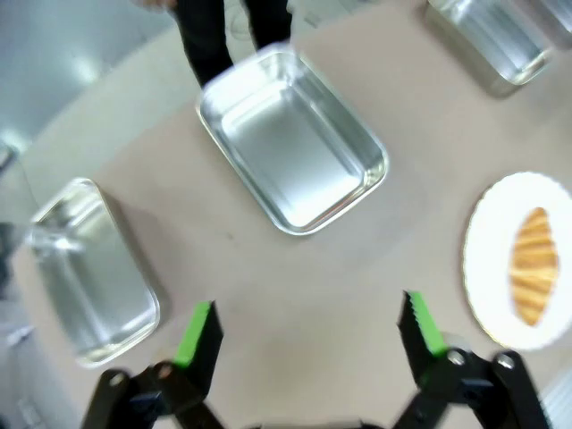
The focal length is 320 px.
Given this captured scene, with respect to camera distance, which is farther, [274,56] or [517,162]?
[517,162]

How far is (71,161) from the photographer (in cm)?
137.1

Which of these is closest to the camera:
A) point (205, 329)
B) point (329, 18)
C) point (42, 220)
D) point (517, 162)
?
point (205, 329)

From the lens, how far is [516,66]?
36.5 centimetres

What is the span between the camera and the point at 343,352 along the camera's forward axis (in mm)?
326

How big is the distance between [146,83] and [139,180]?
1.321 meters

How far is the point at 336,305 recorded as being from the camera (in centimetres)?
33.4

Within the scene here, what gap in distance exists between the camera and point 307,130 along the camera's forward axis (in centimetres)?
36.1

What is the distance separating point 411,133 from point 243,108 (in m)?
0.200

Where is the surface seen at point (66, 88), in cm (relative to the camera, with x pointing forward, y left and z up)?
(144.3, 124.8, 74.2)

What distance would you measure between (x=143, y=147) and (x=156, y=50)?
1415 millimetres

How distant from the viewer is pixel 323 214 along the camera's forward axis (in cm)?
34.5

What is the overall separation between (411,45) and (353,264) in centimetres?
30.4

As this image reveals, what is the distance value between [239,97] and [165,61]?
1.368 metres

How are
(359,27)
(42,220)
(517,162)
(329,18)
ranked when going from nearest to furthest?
1. (42,220)
2. (517,162)
3. (359,27)
4. (329,18)

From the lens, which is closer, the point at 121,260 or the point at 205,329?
the point at 205,329

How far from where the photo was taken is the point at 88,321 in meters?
0.329

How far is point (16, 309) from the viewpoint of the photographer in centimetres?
125.0

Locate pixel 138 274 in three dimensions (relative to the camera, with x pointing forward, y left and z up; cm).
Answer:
(34.6, 17.1, -6.4)

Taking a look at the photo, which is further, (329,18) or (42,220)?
(329,18)

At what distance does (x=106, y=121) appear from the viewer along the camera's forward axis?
1.388 meters

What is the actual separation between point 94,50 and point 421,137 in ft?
6.258

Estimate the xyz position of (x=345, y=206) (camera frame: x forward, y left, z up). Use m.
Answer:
(0.306, -0.057, 0.013)
